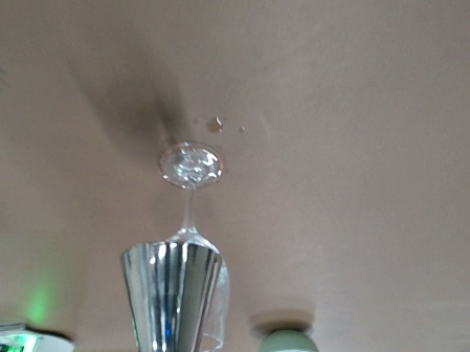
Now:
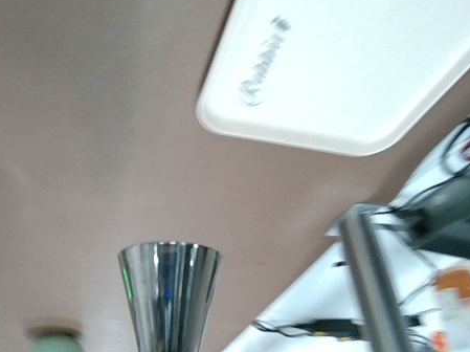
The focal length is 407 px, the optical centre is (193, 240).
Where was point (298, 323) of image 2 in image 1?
out of view
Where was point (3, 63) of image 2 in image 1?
out of view
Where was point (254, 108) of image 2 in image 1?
out of view
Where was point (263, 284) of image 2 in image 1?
out of view
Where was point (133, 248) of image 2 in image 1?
moved
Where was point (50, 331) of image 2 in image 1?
[278, 326]
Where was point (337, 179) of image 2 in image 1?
out of view
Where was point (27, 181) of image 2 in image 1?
[273, 136]
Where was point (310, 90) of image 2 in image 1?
out of view
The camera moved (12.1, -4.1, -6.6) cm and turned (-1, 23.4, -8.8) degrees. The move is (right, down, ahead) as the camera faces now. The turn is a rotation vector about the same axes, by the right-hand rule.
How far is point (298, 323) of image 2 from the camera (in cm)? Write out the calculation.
In image 1: out of view, so can't triangulate
Depth ≈ 97.8 cm
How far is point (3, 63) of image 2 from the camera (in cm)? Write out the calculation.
In image 1: out of view, so can't triangulate
Depth ≈ 33.6 cm
